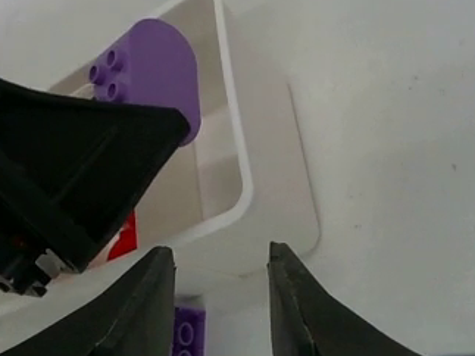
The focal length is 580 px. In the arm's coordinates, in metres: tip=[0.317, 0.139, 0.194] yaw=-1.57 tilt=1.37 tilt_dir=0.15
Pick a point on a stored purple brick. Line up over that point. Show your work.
Stored purple brick: at (147, 68)
Where the gripper would land: (441, 347)
Gap right in the picture ≈ -0.067 m
Gap up in the picture ≈ 0.109 m
Picture right, in the arm's axes = (cos(yaw), sin(yaw)) = (cos(-1.57), sin(-1.57)) = (0.001, -1.000)
Picture up, in the arm's axes = (-sin(yaw), cos(yaw)) = (1.000, 0.001)
Move = gap right * picture right + gap up * picture up = -0.067 * (0.001, -1.000) + 0.109 * (1.000, 0.001) = (0.109, 0.067) m
Goal = tip + move = (0.317, 0.139) + (0.109, 0.067) = (0.426, 0.206) m
Distance to move = sqrt(0.109^2 + 0.067^2) = 0.128 m
Already lined up (within 0.02 m)? 0.128 >= 0.02, so no
